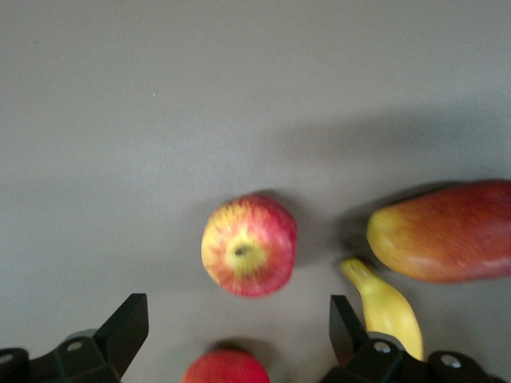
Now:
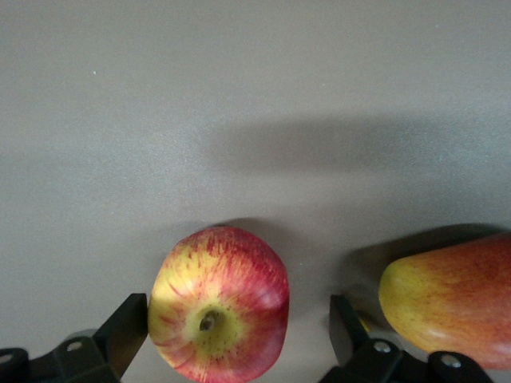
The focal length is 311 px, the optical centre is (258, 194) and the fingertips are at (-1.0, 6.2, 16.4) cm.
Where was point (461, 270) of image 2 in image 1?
[422, 210]
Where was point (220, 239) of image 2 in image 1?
[247, 199]
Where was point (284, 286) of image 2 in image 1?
[291, 227]
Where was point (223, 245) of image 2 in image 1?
[248, 201]
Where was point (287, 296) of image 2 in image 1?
[294, 236]
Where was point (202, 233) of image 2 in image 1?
[235, 199]
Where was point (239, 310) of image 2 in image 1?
[261, 242]
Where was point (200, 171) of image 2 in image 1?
[233, 158]
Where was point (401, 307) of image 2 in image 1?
[379, 240]
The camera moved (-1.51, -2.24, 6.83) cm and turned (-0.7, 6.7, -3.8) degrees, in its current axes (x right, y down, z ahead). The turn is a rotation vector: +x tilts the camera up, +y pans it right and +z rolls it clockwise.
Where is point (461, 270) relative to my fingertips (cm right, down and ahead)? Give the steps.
In image 1: (422, 210)
Lens distortion: small
Corrected for the turn = (422, 210) rotated by (0.7, -6.7, 3.8) degrees = (377, 215)
Parallax in x = 377 - 461 = -84 px
Pixels from centre = 377 - 258 = 119 px
Depth = (focal length · move right - pixels from centre · move ahead) / parallax = (311 · (-1.51) - 119 · 6.83) / (-84) = (-469.61 - 812.77) / (-84) = -1282.38 / (-84) = 15.3 cm
Right of the camera ≈ 10.2 cm
Down from the camera ≈ 3.7 cm
From the fingertips = (right, down, depth) - fingertips = (10.2, 3.7, 15.3) - (-1.0, 6.2, 16.4) = (11.2, -2.5, -1.1) cm
Between the fingers? no
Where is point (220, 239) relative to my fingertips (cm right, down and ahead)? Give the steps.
In image 1: (247, 199)
Lens distortion: small
Corrected for the turn = (247, 199) rotated by (0.7, -6.7, 3.8) degrees = (210, 193)
Parallax in y = 193 - 239 = -46 px
Pixels from centre = 193 - 194 = -1 px
Depth = (focal length · move down - pixels from centre · move ahead) / parallax = (311 · (-2.24) - (-1) · 6.83) / (-46) = (-696.64 - (-6.83)) / (-46) = -689.81 / (-46) = 15.0 cm
Right of the camera = (x - centre x) · depth / focal length = (220 - 258) · 15.0 / 311 = -1.8 cm
Down from the camera = (y - centre y) · depth / focal length = (239 - 194) · 15.0 / 311 = 2.2 cm
From the fingertips = (right, down, depth) - fingertips = (-1.8, 2.2, 15.0) - (-1.0, 6.2, 16.4) = (-0.8, -4.0, -1.4) cm
Between the fingers? no
